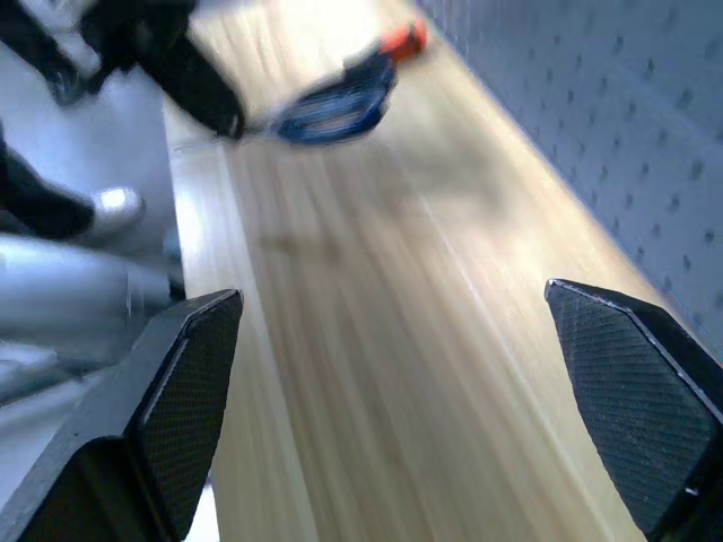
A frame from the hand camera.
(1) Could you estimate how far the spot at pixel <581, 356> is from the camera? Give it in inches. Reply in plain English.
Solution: That's 3.6 inches.
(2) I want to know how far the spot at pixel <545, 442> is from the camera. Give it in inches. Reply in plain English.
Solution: The spot at pixel <545, 442> sits about 8.9 inches away.
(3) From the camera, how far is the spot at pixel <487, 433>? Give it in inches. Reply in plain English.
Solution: 9.2 inches or so.
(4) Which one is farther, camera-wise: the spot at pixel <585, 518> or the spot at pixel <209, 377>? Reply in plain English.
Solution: The spot at pixel <585, 518> lies farther out.
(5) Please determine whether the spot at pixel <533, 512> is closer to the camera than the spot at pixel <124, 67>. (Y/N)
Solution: Y
